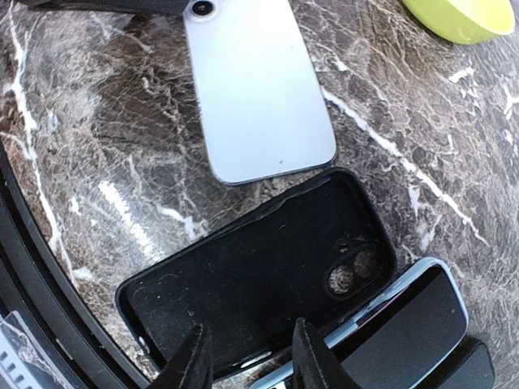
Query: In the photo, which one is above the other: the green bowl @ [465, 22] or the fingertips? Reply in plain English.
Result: The green bowl @ [465, 22] appears above the fingertips in the photo.
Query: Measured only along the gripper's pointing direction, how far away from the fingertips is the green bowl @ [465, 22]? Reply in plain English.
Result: Looking down the gripper's axis, the fingertips are behind the green bowl @ [465, 22] by 9.7 centimeters.
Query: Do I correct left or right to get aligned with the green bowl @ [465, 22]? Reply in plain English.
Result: To line up with the green bowl @ [465, 22], the gripper must shift right.
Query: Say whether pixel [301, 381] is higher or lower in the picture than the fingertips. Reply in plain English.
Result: In the picture, pixel [301, 381] appears lower than the fingertips.
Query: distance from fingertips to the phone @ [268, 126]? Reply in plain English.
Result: The separation between the fingertips and the phone @ [268, 126] measures 10.4 centimeters.
